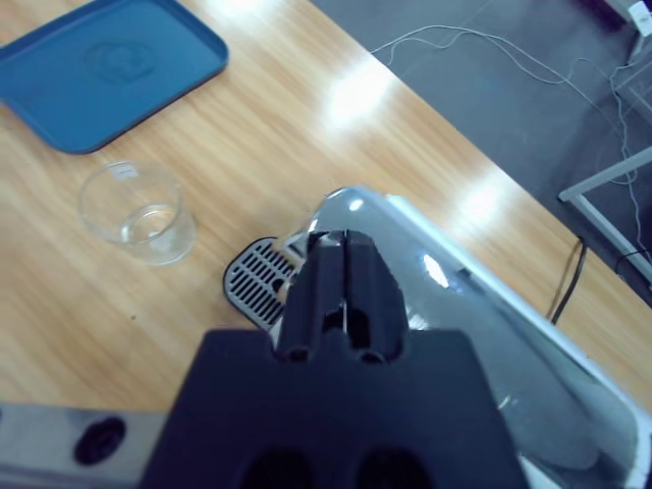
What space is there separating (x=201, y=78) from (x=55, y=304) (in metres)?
0.280

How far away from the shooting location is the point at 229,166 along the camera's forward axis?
0.340 meters

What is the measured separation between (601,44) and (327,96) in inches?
121.72

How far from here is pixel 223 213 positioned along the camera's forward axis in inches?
12.77

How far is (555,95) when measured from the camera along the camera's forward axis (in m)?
1.825

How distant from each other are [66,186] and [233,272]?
0.185m

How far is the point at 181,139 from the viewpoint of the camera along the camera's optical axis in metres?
0.334

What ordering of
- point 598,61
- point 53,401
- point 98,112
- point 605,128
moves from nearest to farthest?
point 53,401, point 98,112, point 605,128, point 598,61

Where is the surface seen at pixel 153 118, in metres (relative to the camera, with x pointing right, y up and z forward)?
(-0.200, 0.155, 0.332)

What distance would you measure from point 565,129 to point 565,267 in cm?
183.8

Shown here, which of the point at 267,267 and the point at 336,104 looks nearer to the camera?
the point at 267,267

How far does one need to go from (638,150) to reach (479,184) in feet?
7.869

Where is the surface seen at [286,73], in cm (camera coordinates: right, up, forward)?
(-6.2, 24.2, 39.6)

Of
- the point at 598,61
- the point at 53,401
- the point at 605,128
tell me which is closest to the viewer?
the point at 53,401

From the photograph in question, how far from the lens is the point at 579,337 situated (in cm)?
40.4

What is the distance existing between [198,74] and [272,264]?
9.98 inches

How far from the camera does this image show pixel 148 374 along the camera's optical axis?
268 millimetres

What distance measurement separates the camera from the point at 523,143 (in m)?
1.612

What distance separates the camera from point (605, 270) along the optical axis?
0.451 metres

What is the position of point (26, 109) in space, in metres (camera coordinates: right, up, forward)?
(-0.316, 0.153, 0.297)

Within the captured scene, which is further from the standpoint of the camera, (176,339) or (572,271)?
(572,271)

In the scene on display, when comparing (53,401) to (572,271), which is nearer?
(53,401)

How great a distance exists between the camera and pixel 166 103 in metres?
0.337
